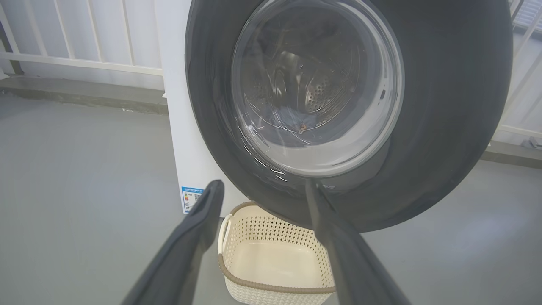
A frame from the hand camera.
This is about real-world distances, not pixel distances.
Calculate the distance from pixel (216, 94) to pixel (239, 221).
Roughly 33.3 centimeters.
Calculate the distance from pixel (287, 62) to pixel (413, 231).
Roughly 72.6 centimeters.
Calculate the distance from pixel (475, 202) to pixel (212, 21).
Roughly 126.8 centimeters.
